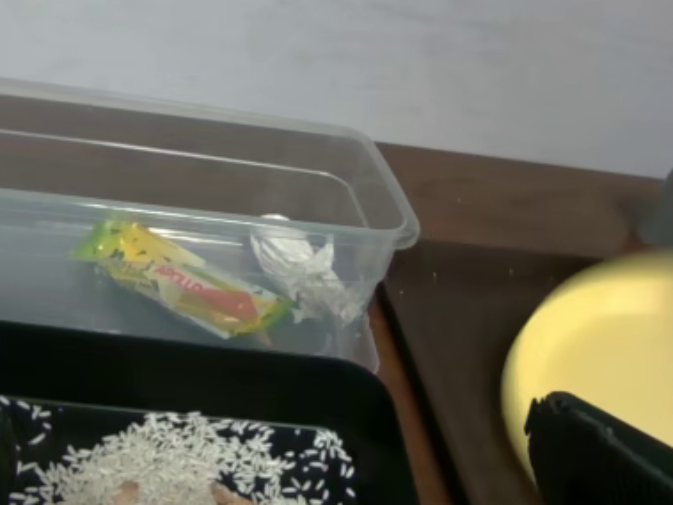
[request] What is the length of the snack wrapper near (153, 267) at its widest or tallest, whichever is longer (cm)? Just the number.
[reply] 10.1
